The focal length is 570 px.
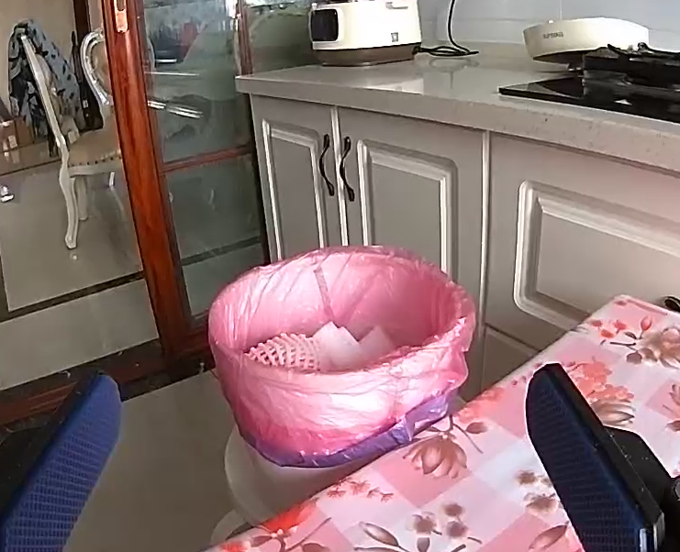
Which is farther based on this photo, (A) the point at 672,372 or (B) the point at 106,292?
(B) the point at 106,292

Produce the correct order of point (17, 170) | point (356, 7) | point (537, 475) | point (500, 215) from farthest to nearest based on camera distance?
point (17, 170)
point (356, 7)
point (500, 215)
point (537, 475)

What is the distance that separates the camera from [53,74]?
7.609ft

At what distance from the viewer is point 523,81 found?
2.962ft

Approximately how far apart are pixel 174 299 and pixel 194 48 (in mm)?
707

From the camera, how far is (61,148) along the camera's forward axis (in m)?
2.365

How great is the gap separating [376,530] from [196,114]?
134.1 centimetres

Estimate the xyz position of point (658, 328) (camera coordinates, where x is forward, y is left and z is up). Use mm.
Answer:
(561, -355, -65)

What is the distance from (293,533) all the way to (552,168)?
0.558 meters

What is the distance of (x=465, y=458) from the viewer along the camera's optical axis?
0.435 m

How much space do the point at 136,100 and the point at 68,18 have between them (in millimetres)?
4674

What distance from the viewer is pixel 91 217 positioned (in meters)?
2.955

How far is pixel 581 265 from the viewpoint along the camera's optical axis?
71.9 centimetres

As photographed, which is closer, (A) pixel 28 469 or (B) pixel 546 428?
(A) pixel 28 469

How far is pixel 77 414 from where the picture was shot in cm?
9.6

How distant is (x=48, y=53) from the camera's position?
230.4 centimetres

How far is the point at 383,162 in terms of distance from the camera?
1.009 m

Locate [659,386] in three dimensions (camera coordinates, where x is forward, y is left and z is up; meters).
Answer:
(0.474, -0.304, -0.111)

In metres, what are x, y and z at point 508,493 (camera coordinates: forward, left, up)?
(0.393, -0.127, -0.166)

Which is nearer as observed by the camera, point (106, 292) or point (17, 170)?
point (106, 292)

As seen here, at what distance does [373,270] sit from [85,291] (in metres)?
1.852

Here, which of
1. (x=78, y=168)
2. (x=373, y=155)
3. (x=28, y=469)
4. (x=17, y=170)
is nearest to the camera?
(x=28, y=469)

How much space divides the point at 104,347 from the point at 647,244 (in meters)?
1.628
